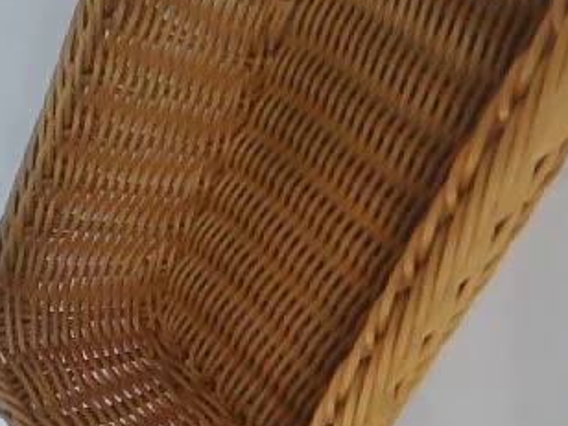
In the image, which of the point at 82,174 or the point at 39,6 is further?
the point at 39,6

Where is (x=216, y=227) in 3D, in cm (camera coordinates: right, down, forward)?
(-2.9, 0.6, 40.6)

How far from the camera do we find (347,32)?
0.368 metres

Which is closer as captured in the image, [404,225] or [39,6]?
[404,225]

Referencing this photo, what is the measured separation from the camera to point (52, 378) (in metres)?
0.382

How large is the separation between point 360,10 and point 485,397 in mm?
150

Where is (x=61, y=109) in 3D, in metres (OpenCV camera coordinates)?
(-0.085, -0.039, 0.356)

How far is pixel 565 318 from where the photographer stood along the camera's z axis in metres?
0.308

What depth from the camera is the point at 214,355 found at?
0.402m

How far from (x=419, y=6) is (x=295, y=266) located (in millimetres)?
109

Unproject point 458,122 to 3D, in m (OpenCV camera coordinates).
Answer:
(0.060, -0.031, 0.333)

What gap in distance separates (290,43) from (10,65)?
219 mm

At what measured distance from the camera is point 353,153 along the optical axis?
0.362m

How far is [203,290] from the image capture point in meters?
0.408

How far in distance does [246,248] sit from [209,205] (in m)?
0.028

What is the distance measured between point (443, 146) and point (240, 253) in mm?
103

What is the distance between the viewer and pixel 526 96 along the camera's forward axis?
0.241 meters

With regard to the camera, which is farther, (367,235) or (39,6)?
(39,6)

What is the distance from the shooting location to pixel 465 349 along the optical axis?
0.330 meters

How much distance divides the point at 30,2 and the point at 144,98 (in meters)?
0.187

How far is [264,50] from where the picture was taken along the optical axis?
15.49 inches
